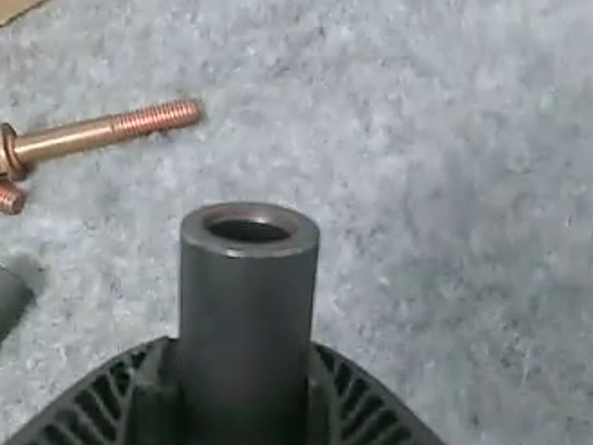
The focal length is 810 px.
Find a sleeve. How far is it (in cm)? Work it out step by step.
Location: (246, 322)
Edges: (178, 338), (312, 346)
Span in pixels = √((312 − 178)² + (346 − 338)²) = 134 px
Physical span ≈ 2.0 cm
Depth = focal length × physical span / span in pixels = 810 × 2.0 / 134 = 12.1 cm
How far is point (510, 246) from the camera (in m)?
0.25
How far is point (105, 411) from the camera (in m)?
0.11
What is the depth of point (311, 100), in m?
0.28
